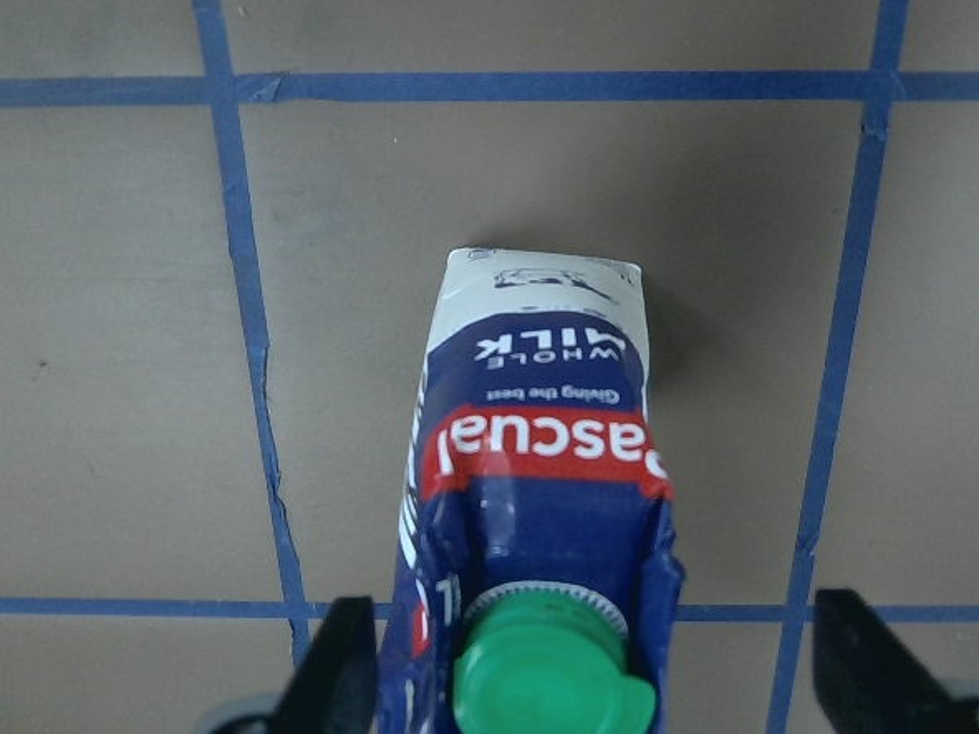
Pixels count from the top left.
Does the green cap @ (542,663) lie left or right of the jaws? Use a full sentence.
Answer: The green cap @ (542,663) is positioned to the gripper's left.
